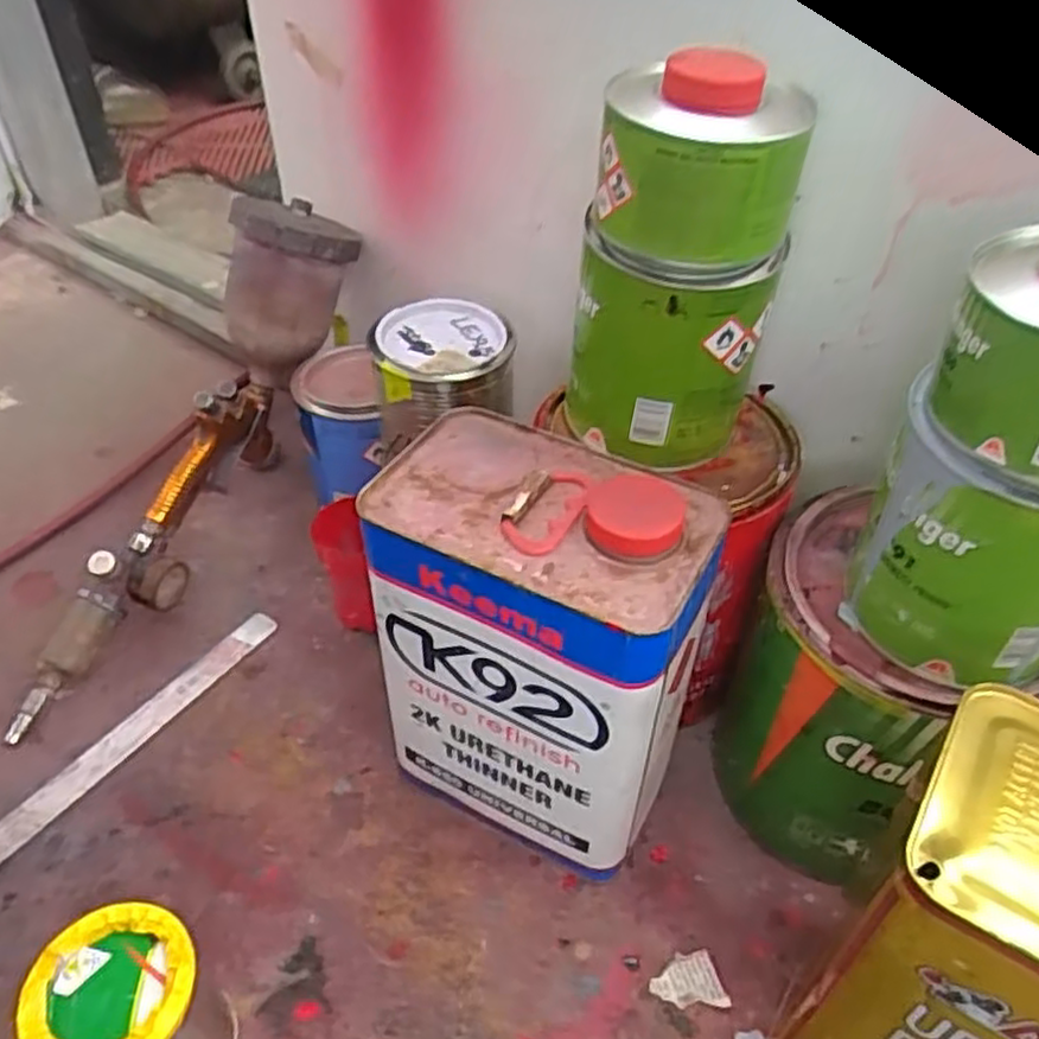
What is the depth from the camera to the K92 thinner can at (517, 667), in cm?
49.9
